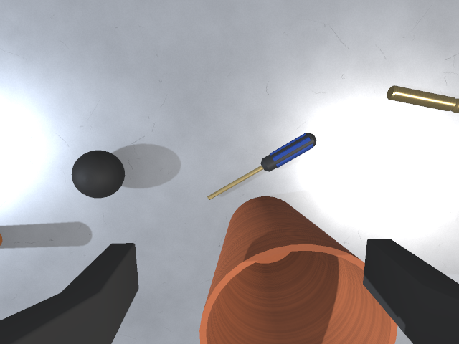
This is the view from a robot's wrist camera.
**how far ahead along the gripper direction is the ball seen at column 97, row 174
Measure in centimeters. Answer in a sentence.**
To be level with the ball seen at column 97, row 174, the gripper must still advance 10 centimeters.

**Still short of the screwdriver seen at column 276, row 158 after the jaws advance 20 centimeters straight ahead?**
No

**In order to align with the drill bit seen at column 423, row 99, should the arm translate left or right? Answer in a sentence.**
Relative to my fingers, the drill bit seen at column 423, row 99 is on my right.

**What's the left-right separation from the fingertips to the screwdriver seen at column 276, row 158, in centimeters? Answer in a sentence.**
The horizontal offset in the image from the tool tip to the screwdriver seen at column 276, row 158 is 3 centimeters to the right.

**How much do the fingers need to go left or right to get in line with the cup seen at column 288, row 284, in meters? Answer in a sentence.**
With respect to the gripper tips, the lateral displacement of the cup seen at column 288, row 284 is 0.04 meters to the right.

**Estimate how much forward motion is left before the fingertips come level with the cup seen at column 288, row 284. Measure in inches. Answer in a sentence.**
In the pointing direction, the distance still to close between the jaws and the cup seen at column 288, row 284 is 4 inches.

